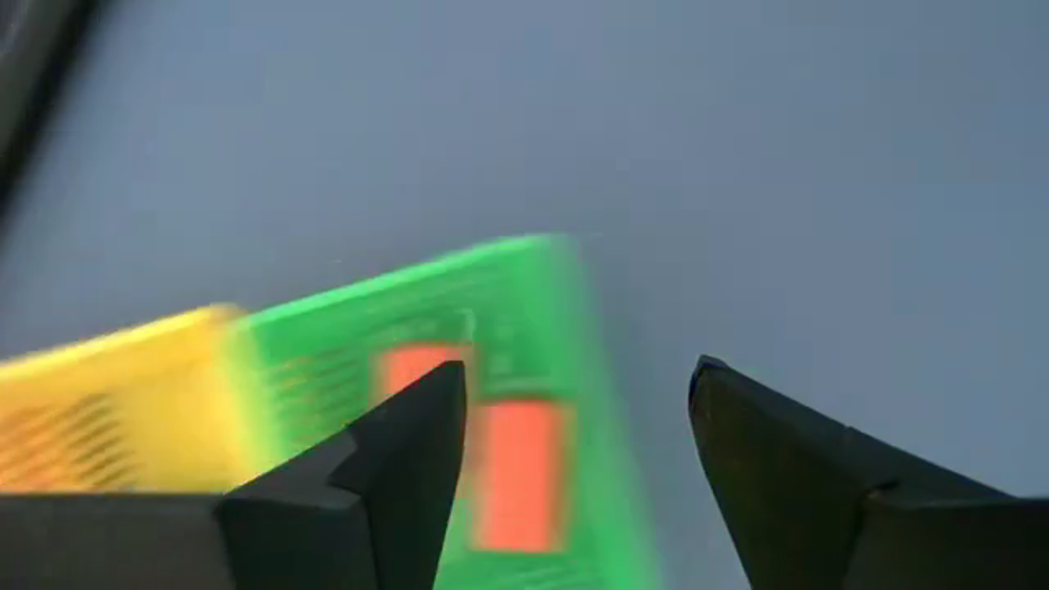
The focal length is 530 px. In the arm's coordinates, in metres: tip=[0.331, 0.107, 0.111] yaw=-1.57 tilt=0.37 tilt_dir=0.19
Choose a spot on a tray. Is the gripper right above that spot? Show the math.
Tray: at (558, 312)
Spot straight below the gripper: (574, 349)
Gap right in the picture ≈ -0.006 m
Gap up in the picture ≈ 0.016 m
Picture right, in the arm's axes = (cos(yaw), sin(yaw)) = (cos(-1.57), sin(-1.57)) = (0.001, -1.000)
Picture up, in the arm's axes = (-sin(yaw), cos(yaw)) = (1.000, 0.001)
Move = gap right * picture right + gap up * picture up = -0.006 * (0.001, -1.000) + 0.016 * (1.000, 0.001) = (0.016, 0.006) m
New position = tip + move = (0.331, 0.107) + (0.016, 0.006) = (0.347, 0.113) m
Distance to move = sqrt(0.016^2 + 0.006^2) = 0.017 m
Lined up (within 0.02 m)? 0.017 < 0.02, so yes
